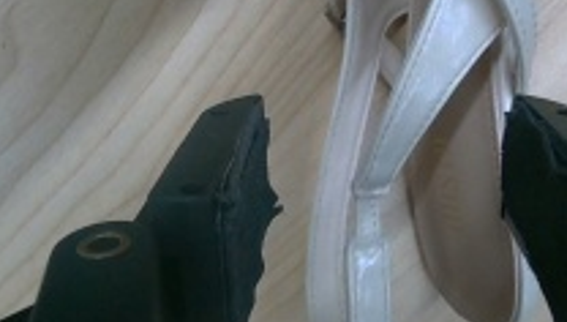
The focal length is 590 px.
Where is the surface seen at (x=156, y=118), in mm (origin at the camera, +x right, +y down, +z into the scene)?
(-39, -13, 192)

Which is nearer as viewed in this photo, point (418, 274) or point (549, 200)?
point (549, 200)

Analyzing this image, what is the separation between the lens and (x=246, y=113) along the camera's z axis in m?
0.108

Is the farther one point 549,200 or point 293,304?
point 293,304

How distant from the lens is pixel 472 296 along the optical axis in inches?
6.60

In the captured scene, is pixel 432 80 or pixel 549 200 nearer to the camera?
pixel 549 200

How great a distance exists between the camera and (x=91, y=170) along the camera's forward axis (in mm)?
192

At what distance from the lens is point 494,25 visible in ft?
0.429

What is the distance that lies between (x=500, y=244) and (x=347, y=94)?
2.45 inches

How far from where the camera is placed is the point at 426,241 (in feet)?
0.614

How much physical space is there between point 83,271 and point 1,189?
0.441 ft

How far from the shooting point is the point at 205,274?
0.083 metres

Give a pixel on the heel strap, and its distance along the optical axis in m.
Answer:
[412,105], 0.136 m

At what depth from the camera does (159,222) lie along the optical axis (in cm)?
8.2

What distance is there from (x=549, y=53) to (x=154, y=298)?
0.170 m

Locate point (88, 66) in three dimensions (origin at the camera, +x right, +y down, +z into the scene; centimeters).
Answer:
(-5.9, -2.9, 19.0)

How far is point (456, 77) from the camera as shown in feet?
0.439

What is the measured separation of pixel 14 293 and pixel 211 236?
138 millimetres
